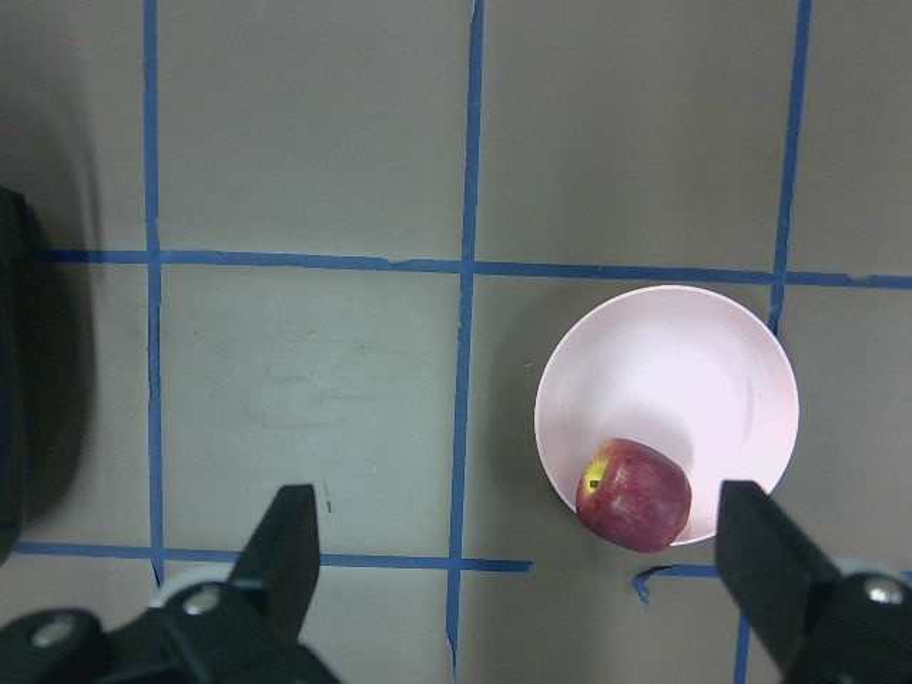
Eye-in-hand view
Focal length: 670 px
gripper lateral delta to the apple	Right by 0.094 m
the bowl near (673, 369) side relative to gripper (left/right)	Right
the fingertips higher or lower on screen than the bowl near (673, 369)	Lower
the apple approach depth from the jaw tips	0.277 m
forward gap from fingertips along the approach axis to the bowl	0.353 m
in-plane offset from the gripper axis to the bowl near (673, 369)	Right by 0.139 m / down by 0.057 m
